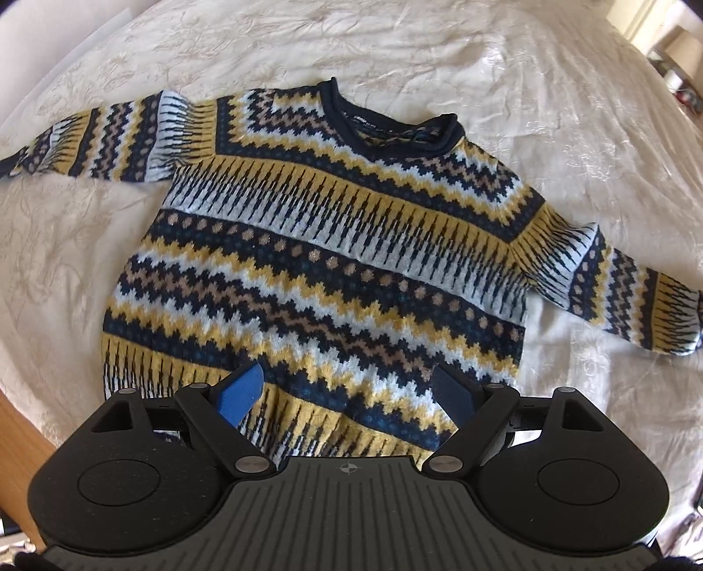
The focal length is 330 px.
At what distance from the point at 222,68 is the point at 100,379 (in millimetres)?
440

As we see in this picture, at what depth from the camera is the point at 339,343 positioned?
255 millimetres

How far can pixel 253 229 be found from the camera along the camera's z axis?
0.297 meters

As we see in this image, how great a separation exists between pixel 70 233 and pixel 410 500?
418 mm

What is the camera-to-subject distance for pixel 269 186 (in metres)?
0.316

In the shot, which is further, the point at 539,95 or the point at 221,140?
the point at 539,95

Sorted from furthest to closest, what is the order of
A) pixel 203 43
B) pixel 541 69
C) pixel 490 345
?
pixel 541 69 → pixel 203 43 → pixel 490 345

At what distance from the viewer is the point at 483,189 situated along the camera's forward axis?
336 millimetres

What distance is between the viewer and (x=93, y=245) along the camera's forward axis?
0.908 ft

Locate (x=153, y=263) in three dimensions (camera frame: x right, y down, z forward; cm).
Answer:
(-18.6, -2.9, 27.3)

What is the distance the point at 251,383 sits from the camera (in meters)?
0.127

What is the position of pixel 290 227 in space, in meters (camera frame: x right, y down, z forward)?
(-0.054, -0.061, 0.300)

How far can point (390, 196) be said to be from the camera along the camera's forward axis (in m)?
0.323

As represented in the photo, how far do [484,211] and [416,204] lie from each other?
3.06 inches

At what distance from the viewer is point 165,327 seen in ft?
0.823

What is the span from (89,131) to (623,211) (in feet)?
2.478

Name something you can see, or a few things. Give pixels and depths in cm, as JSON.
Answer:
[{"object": "bed", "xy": [505, 66], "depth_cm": 43.4}, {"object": "sweater", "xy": [333, 245], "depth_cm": 29.7}]
